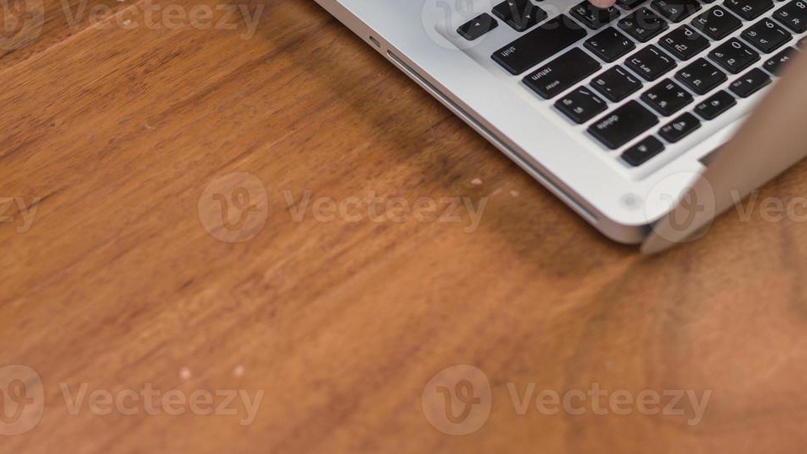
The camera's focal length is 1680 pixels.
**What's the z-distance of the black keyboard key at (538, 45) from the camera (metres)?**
0.759 metres

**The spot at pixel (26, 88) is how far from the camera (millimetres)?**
784 millimetres

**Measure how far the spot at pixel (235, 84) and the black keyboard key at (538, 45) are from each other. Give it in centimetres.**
14.0 centimetres

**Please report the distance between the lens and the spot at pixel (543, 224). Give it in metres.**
0.723 metres

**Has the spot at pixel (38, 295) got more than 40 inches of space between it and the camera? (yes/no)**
no

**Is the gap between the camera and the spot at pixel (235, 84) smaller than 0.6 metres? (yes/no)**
no

